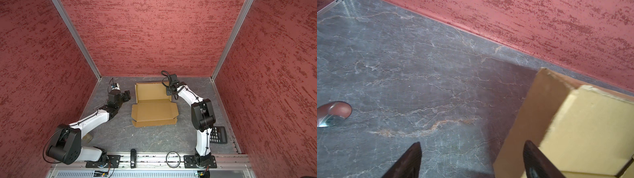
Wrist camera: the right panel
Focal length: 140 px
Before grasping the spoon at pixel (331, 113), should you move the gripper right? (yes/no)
No.
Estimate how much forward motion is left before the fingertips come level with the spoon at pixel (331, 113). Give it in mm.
102 millimeters.
